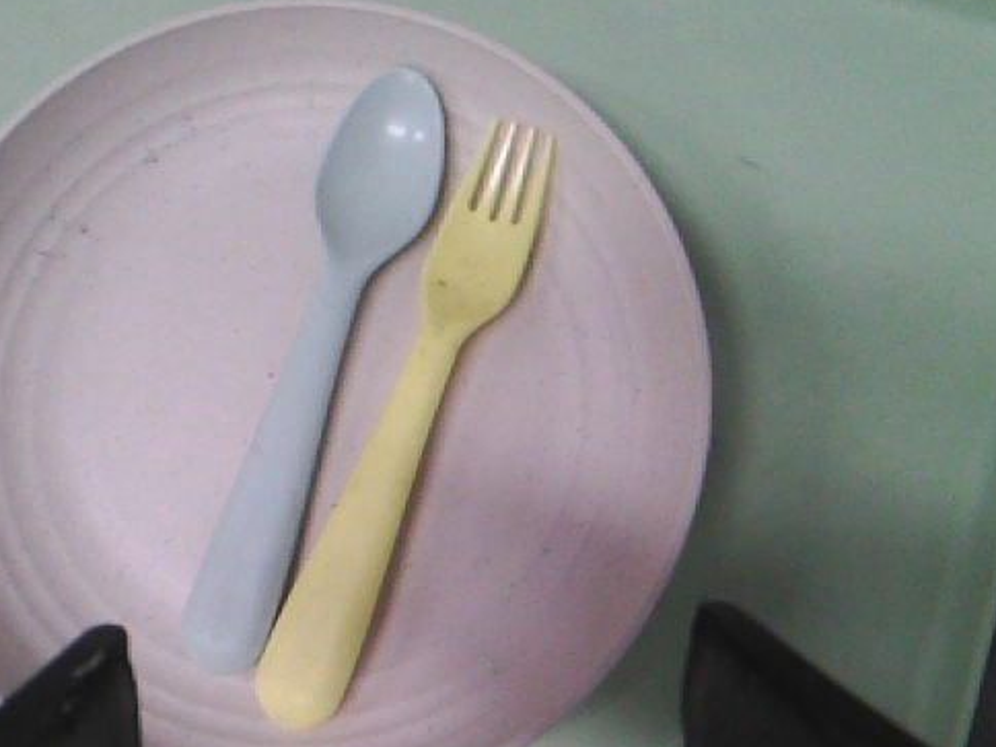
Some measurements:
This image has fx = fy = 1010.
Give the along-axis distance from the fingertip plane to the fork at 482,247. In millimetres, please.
168 millimetres.

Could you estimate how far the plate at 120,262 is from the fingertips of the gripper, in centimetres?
19.2 centimetres.

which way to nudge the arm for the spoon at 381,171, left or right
Left.

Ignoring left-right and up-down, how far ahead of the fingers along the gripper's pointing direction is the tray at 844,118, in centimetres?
19.0 centimetres.

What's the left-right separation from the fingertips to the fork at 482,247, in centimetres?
Right: 1.6 centimetres.

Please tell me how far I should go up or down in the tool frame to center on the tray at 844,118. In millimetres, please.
Up: 49 millimetres.

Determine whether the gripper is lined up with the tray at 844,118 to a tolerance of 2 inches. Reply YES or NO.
NO.

